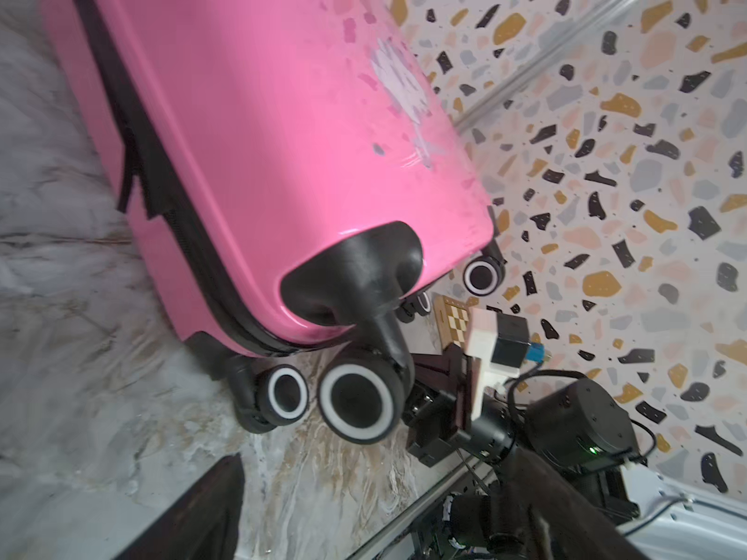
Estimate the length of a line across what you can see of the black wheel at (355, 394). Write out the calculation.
Physical size ≈ 5.3 cm
Opposite edges: (322, 376), (399, 418)
Size in pixels = √((399 - 322)² + (418 - 376)²) = 88 px
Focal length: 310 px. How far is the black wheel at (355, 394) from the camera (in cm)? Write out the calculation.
Depth = focal length · physical size / size in pixels = 310 · 5.3 / 88 = 18.7 cm
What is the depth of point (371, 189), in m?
0.171
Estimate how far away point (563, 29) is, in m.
0.672
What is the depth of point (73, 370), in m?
0.228
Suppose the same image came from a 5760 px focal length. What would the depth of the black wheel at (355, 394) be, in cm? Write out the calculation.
Depth = focal length · physical size / size in pixels = 5760 · 5.3 / 88 = 346.9 cm
